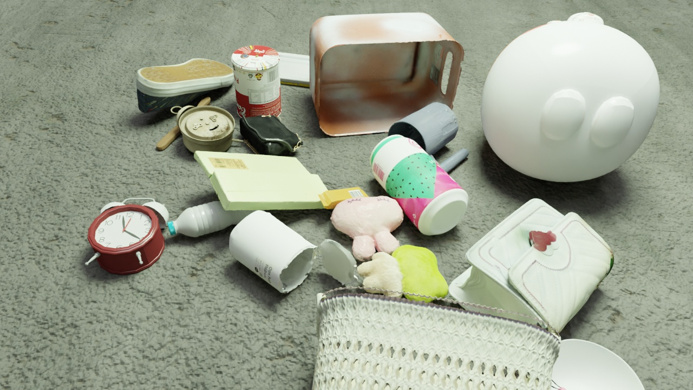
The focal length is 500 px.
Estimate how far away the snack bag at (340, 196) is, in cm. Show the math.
Edge pixels: (321, 203), (361, 188)
Real size: about 6.6 cm
Size in pixels = sqrt((361 - 321)^2 + (203 - 188)^2) = 43 px
Depth = focal length * real size / size in pixels = 500 * 6.6 / 43 = 76.7 cm
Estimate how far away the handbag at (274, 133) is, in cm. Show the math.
Edge pixels: (241, 135), (297, 135)
Real size: about 10.0 cm
Size in pixels = 297 - 241 = 56 px
Depth = focal length * real size / size in pixels = 500 * 10.0 / 56 = 89.3 cm
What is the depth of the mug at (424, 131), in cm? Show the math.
Edge pixels: (403, 118), (466, 157)
Real size: about 13.2 cm
Size in pixels = sqrt((466 - 403)^2 + (157 - 118)^2) = 74 px
Depth = focal length * real size / size in pixels = 500 * 13.2 / 74 = 89.2 cm
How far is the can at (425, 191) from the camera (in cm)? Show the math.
Edge pixels: (377, 143), (455, 225)
Real size: about 17.7 cm
Size in pixels = sqrt((455 - 377)^2 + (225 - 143)^2) = 113 px
Depth = focal length * real size / size in pixels = 500 * 17.7 / 113 = 78.3 cm
